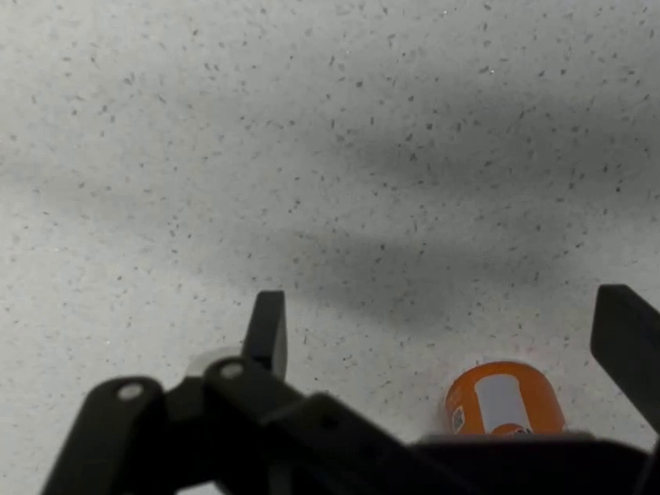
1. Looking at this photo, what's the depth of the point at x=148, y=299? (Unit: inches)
About 11.3 in
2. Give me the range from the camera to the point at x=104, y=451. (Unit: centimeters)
About 9.2 cm
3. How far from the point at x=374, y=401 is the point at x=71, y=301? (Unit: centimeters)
About 16.6 cm
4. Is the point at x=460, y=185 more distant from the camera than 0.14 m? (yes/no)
Yes
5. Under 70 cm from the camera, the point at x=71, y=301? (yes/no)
Yes
